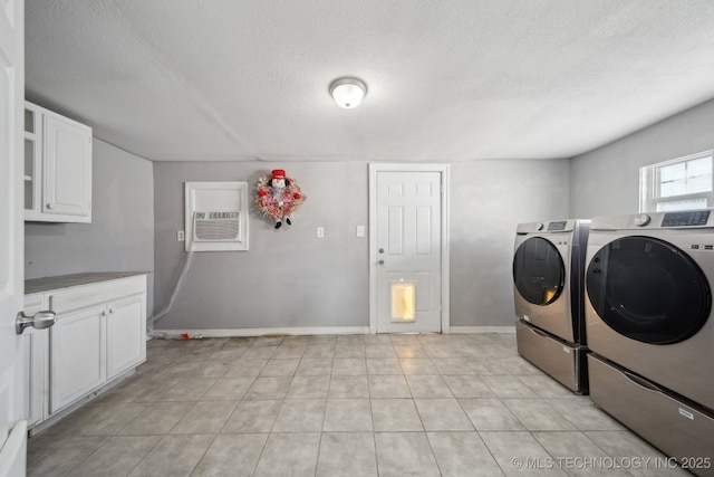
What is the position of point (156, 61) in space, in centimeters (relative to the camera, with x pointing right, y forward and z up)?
(-107, 145, 94)

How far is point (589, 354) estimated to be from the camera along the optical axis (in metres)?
1.78

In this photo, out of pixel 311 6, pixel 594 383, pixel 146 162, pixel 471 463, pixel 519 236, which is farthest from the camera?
pixel 146 162

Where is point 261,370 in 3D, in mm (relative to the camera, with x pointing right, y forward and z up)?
(-821, 2338, -1134)

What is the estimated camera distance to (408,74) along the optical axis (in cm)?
154

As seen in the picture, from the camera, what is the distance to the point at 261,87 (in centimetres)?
167

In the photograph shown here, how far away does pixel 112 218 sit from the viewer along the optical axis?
261 cm

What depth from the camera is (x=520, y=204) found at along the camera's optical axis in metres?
3.21

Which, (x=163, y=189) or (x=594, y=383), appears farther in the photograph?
(x=163, y=189)

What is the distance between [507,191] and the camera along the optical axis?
3207 mm

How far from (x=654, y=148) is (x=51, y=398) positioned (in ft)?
15.1

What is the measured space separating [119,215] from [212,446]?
2.40m

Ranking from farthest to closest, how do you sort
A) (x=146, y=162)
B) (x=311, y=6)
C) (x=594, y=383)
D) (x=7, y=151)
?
(x=146, y=162)
(x=594, y=383)
(x=311, y=6)
(x=7, y=151)

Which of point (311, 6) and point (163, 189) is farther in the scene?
point (163, 189)

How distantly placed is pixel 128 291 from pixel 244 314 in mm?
1223

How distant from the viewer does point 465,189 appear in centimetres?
322

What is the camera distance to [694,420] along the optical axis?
4.12 ft

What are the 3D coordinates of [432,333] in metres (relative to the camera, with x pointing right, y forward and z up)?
(0.88, 3.18, -1.11)

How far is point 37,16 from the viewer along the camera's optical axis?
116 cm

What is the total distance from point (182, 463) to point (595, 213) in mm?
3932

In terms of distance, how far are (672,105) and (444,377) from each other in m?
2.56

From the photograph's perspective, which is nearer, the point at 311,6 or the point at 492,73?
the point at 311,6

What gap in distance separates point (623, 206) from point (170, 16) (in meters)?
3.61
